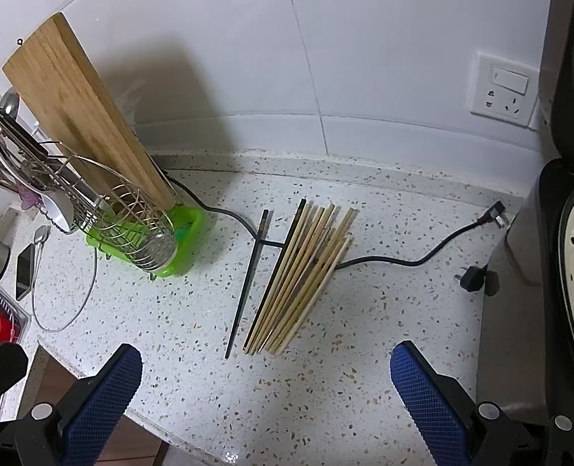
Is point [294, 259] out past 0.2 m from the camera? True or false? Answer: True
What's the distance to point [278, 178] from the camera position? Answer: 55.4 cm
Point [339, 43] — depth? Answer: 31.7 cm
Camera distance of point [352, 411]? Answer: 32.8 cm
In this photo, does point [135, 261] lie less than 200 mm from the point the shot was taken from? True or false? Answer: False
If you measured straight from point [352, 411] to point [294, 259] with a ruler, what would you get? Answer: 22.5 cm
